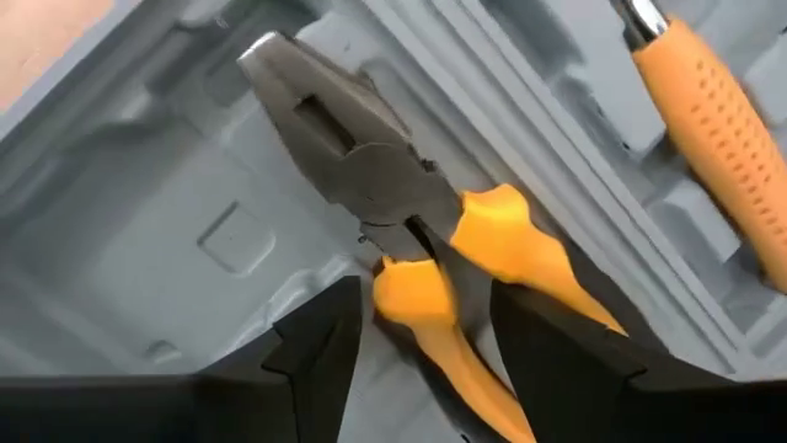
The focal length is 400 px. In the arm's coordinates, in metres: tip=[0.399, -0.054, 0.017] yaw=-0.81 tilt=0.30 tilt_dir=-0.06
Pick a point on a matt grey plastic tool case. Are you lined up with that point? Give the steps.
Matt grey plastic tool case: pixel (185, 234)
Where the gripper would land: (433, 294)
Error right in the picture ~ -0.065 m
Error up in the picture ~ 0.018 m
Picture right, in the arm's axes = (cos(yaw), sin(yaw)) = (cos(-0.81), sin(-0.81)) = (0.689, -0.724)
Picture up, in the arm's axes = (-sin(yaw), cos(yaw)) = (0.724, 0.689)
Move = error right * picture right + error up * picture up = -0.065 * (0.689, -0.724) + 0.018 * (0.724, 0.689) = (-0.032, 0.059) m
New position = tip + move = (0.399, -0.054) + (-0.032, 0.059) = (0.367, 0.005) m
Distance to move = sqrt((-0.032)**2 + 0.059**2) = 0.067 m
Lined up (within 0.02 m)? 0.067 >= 0.02, so no
